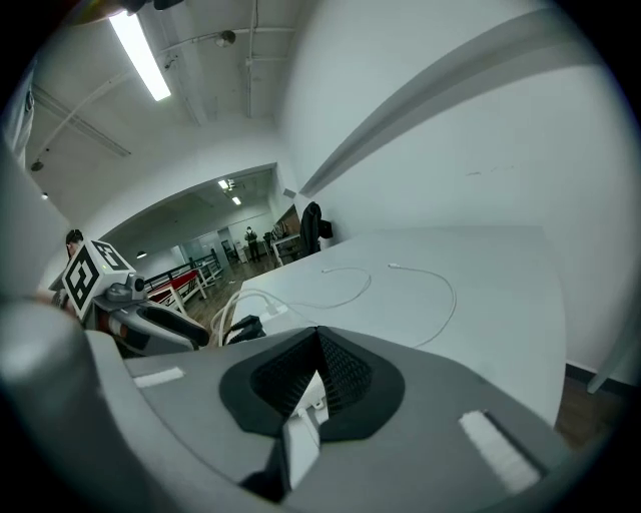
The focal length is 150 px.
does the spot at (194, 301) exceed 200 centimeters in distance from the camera yes
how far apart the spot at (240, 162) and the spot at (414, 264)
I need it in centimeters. approximately 275.4 centimeters
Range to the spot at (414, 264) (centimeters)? approximately 40.3 centimeters
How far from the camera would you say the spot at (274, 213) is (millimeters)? approximately 4989 millimeters
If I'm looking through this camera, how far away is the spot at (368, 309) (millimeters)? approximately 290 millimeters
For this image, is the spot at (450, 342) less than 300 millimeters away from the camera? yes
